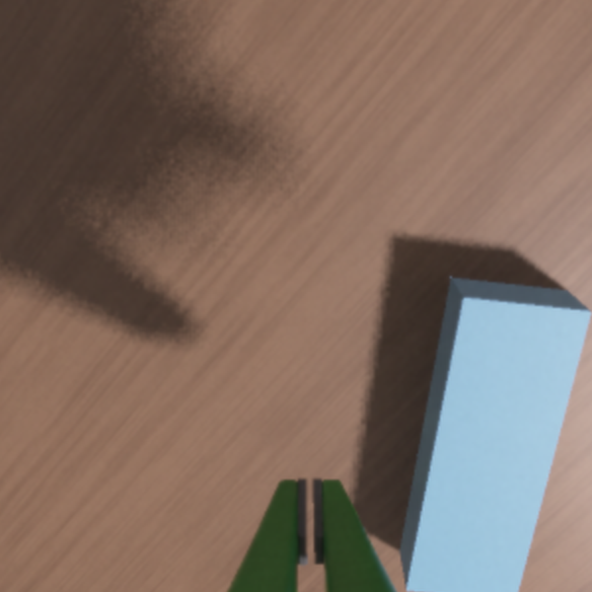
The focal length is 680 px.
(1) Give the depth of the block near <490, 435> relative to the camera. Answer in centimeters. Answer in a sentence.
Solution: Seen from the camera, the block near <490, 435> lies at a depth of 12.7 centimeters.
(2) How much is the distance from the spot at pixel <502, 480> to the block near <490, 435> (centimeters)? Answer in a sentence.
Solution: A straight line from the spot at pixel <502, 480> to the block near <490, 435> would be 1.0 centimeters long.
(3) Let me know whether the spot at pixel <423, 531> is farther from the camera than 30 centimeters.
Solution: no
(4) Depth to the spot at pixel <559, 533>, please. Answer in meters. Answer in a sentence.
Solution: Looking through the camera, the spot at pixel <559, 533> is about 0.148 meters away.
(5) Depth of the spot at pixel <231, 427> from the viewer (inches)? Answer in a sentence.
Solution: Looking through the camera, the spot at pixel <231, 427> is about 5.6 inches away.
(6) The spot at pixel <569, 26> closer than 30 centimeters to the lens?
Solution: yes
